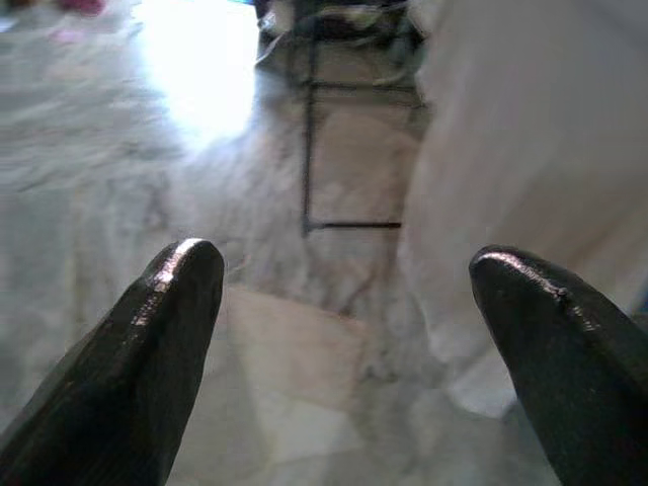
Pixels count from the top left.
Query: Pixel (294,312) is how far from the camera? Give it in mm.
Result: 935 mm
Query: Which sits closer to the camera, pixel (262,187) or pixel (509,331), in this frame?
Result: Pixel (509,331)
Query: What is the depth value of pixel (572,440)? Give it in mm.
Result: 69 mm
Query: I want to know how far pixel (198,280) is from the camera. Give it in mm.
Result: 82 mm
